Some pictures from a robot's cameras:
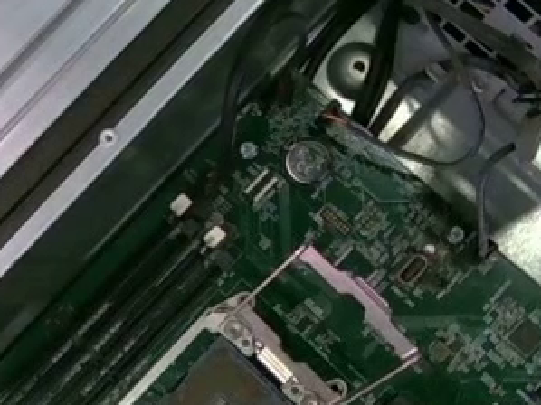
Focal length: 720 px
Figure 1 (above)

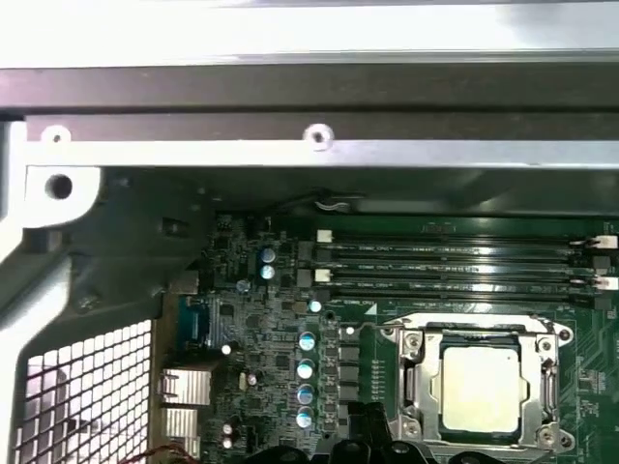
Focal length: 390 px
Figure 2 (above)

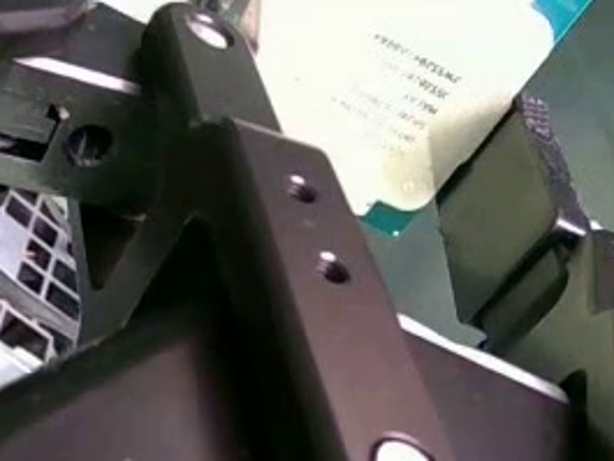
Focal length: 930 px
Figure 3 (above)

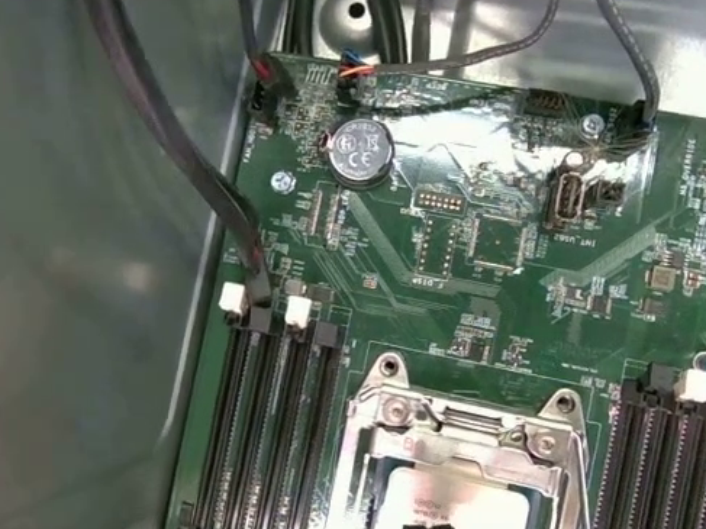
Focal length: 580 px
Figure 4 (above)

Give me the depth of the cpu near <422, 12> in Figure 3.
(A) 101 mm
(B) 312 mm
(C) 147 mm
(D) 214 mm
(C) 147 mm
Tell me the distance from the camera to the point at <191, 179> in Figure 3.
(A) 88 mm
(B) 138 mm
(A) 88 mm
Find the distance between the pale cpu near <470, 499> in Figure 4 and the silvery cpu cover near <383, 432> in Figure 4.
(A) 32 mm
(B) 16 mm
(A) 32 mm
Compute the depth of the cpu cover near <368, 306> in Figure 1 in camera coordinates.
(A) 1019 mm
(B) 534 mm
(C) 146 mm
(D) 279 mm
(D) 279 mm
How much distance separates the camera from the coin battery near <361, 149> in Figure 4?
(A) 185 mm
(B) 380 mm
(A) 185 mm
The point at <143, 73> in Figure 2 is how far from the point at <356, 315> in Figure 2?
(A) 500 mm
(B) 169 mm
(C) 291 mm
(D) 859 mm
(B) 169 mm
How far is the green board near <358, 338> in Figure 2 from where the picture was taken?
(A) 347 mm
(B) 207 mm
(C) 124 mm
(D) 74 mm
(B) 207 mm
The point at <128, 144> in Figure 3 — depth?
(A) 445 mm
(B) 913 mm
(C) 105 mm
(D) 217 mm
(C) 105 mm
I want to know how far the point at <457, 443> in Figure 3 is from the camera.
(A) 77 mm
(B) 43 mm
(A) 77 mm
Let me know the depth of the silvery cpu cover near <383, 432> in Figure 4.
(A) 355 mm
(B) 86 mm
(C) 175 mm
(C) 175 mm
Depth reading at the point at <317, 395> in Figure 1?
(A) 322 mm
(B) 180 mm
(A) 322 mm
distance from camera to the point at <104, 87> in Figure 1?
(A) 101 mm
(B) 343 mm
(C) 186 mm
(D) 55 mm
(C) 186 mm
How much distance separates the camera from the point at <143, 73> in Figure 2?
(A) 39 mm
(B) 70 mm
(B) 70 mm
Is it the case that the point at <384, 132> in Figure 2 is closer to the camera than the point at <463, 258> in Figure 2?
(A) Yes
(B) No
(A) Yes
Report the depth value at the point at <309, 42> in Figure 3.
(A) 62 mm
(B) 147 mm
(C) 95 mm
(B) 147 mm
